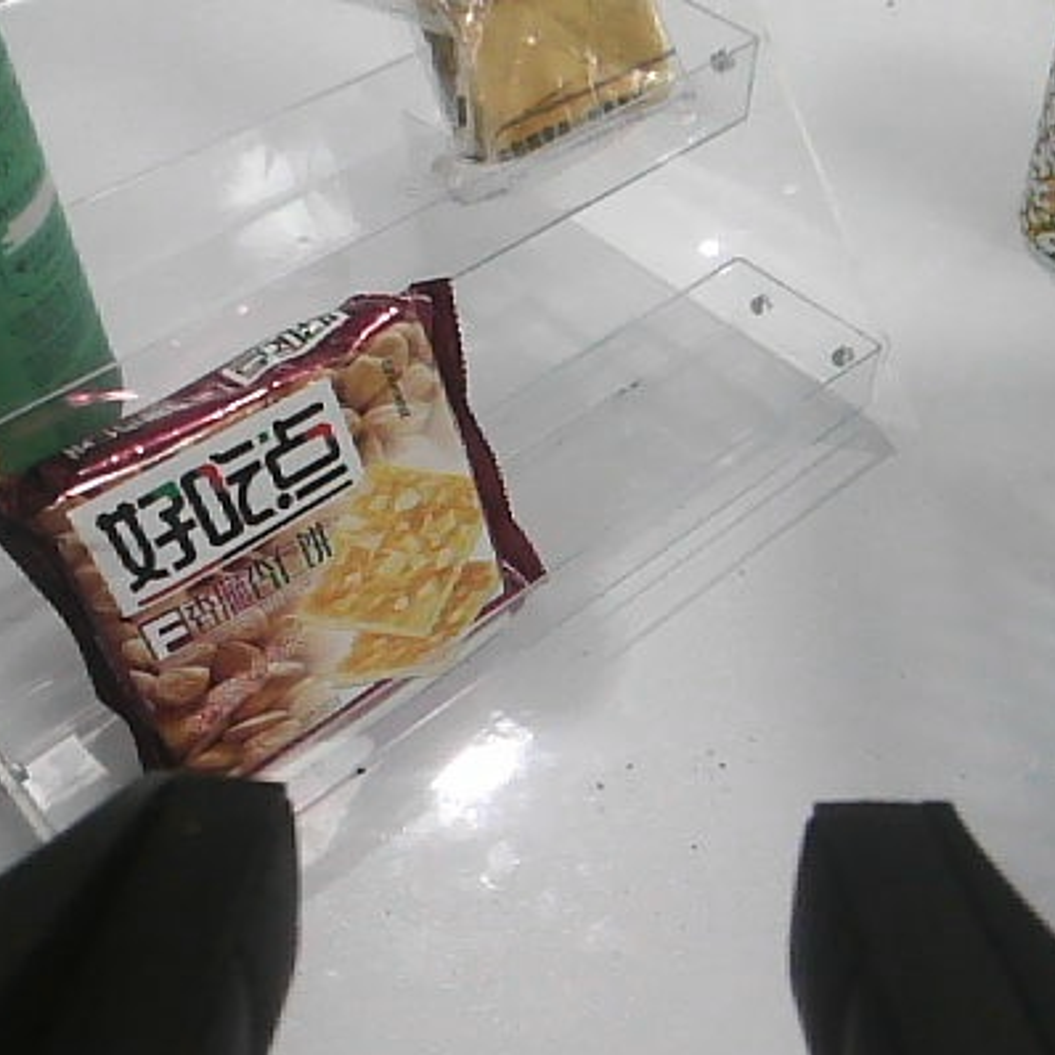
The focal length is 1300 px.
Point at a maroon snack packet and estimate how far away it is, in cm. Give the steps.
Pixel: (282, 544)
Endpoints: (84, 651), (481, 437)
Size in pixels = sqrt((481 - 84)^2 + (651 - 437)^2) = 451 px
Physical size: about 13.7 cm
Distance = focal length * physical size / size in pixels = 1300 * 13.7 / 451 = 39.5 cm
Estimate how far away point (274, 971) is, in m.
0.108
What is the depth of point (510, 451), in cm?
52.0
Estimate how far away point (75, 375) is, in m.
0.358
